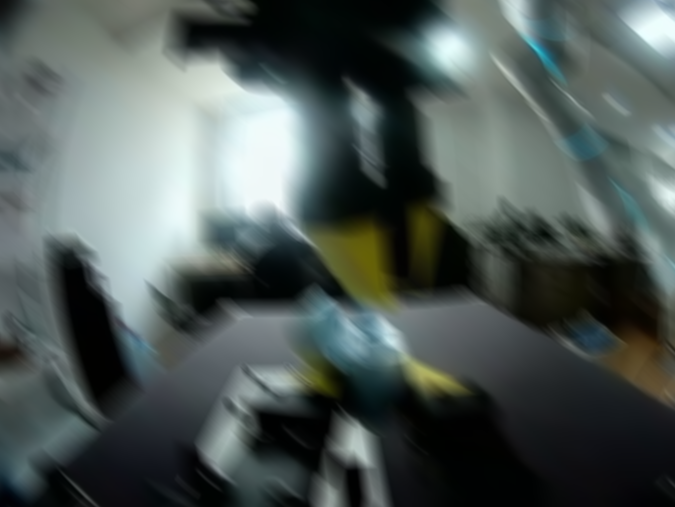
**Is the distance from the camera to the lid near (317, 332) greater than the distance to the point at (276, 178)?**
no

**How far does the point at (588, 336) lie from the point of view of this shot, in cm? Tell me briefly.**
95.5 centimeters, roughly.

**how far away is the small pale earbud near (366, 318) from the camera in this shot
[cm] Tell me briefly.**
The small pale earbud near (366, 318) sits about 11.2 centimeters away.

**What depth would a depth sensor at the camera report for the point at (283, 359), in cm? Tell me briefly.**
41.0 centimeters, roughly.

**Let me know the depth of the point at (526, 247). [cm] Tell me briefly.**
Close to 163.3 centimeters.

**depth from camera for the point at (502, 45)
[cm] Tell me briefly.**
Somewhere near 152.8 centimeters.

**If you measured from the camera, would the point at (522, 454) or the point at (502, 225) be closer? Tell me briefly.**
Closer: the point at (522, 454)

